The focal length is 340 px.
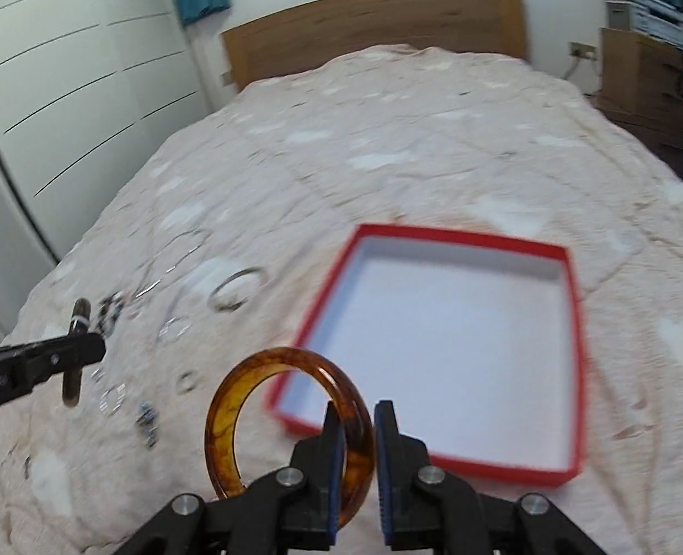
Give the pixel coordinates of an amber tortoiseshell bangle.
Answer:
(233, 391)

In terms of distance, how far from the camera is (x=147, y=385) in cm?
30.2

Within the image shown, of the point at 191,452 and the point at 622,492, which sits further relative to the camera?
the point at 191,452

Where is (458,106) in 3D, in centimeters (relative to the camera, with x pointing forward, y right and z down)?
(76.8, 29.3, -45.6)

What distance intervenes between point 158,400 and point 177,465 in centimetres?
7.9

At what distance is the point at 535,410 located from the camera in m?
0.200

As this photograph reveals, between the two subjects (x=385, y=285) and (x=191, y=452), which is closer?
(x=191, y=452)

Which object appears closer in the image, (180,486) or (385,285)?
(180,486)

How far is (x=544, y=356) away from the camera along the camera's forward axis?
0.228 metres

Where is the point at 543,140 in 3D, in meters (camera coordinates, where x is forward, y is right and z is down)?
(0.539, 0.383, -0.281)

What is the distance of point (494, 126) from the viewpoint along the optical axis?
63.1 cm

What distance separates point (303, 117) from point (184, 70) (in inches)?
51.56

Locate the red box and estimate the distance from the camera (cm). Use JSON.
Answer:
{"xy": [576, 348], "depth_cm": 19.7}

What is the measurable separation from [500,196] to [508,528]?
1.367 ft

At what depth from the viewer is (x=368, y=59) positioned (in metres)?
1.205

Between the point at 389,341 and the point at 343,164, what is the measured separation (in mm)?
394

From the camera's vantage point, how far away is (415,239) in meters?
0.321

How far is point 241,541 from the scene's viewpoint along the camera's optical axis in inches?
1.88

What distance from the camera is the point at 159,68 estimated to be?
1.379 m
